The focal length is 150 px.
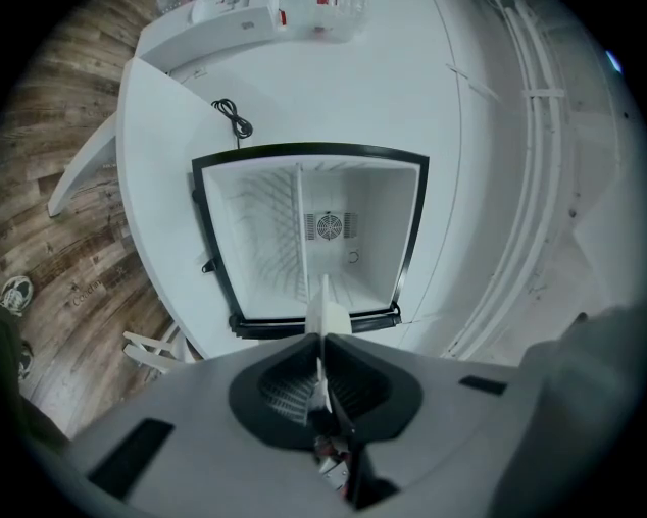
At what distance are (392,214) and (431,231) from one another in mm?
1027

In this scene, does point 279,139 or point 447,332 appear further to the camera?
point 447,332

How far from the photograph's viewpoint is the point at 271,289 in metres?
0.481

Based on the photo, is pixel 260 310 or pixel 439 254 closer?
pixel 260 310

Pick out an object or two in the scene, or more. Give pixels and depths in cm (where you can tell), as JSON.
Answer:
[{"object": "plate", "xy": [328, 312]}, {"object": "round fan", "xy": [330, 224], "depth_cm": 49.8}, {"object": "fridge", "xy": [210, 248], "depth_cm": 28.3}]

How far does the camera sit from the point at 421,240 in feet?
3.705

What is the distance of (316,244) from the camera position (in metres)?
0.533

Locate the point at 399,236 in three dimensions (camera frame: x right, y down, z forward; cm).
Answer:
(18.4, -5.6, 34.8)

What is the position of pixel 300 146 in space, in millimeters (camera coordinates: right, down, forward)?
(-38, -188, 221)

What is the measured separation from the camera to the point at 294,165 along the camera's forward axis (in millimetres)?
272

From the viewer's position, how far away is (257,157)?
0.219 m

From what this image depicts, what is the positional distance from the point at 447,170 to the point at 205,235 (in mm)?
1457

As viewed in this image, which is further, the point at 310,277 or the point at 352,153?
the point at 310,277

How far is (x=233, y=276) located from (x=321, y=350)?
30.8 centimetres

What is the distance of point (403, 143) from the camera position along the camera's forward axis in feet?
2.249

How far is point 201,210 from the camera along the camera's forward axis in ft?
0.807

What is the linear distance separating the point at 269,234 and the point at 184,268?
294 millimetres

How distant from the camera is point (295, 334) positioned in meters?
0.386
